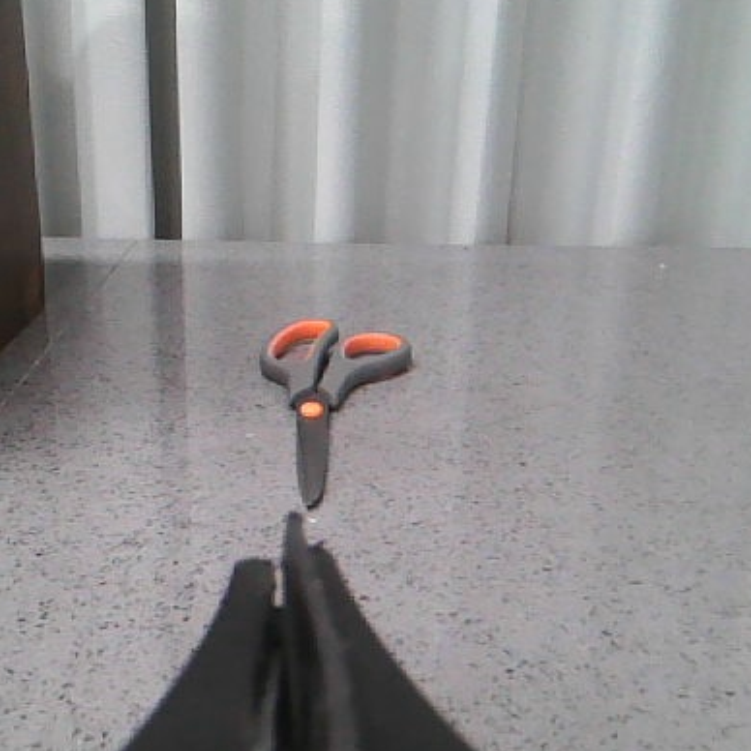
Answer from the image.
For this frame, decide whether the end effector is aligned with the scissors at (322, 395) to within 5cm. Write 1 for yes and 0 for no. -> 0
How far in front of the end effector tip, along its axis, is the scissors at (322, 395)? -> Roughly 31.8cm
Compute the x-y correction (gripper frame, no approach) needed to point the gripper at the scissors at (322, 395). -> 1.9cm to the right, 9.9cm down
